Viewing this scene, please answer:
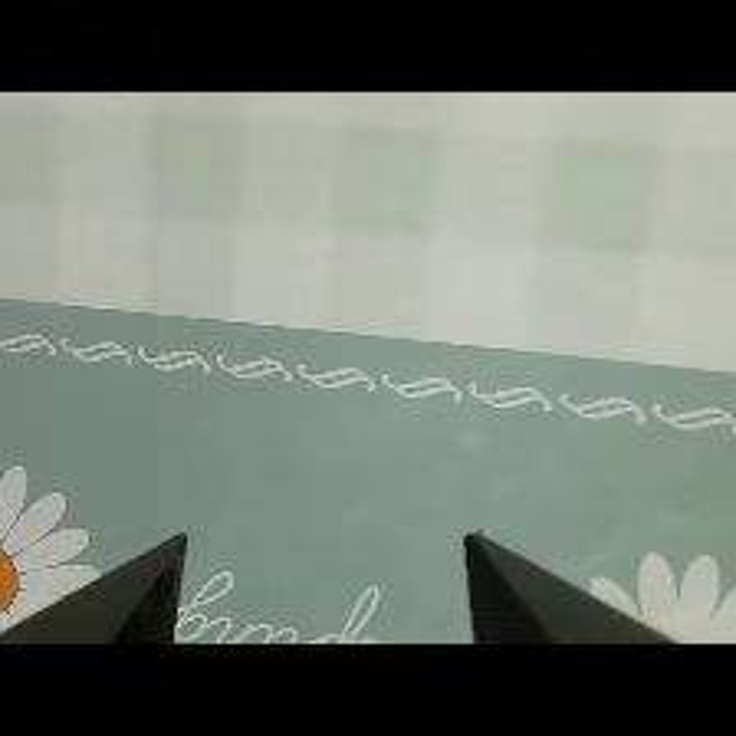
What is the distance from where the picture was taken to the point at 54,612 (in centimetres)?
14.1

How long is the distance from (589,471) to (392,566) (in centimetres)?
9.1

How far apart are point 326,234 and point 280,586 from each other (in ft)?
0.505

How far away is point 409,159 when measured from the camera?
0.293 meters

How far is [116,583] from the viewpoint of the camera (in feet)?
0.515

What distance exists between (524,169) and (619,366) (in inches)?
3.34

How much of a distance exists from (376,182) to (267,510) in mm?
145

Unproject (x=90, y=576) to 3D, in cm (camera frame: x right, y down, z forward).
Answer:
(-10.6, 7.8, 34.9)

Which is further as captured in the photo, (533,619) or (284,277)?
(284,277)

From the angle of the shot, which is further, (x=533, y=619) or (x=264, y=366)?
(x=264, y=366)

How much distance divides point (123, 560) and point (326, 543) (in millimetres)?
95

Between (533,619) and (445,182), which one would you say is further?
(445,182)

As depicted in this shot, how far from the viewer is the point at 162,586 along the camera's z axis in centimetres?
17.2

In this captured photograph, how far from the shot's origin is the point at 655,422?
0.296 m

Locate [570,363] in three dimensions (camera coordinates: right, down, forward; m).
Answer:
(0.099, -0.018, 0.297)

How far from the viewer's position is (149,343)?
32.4cm

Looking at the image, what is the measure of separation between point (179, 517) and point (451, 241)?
167 millimetres

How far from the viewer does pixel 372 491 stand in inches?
12.61

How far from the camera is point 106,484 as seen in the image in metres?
0.340

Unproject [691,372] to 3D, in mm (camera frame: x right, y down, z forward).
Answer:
(143, -14, 291)

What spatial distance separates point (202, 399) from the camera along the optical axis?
32.5 centimetres
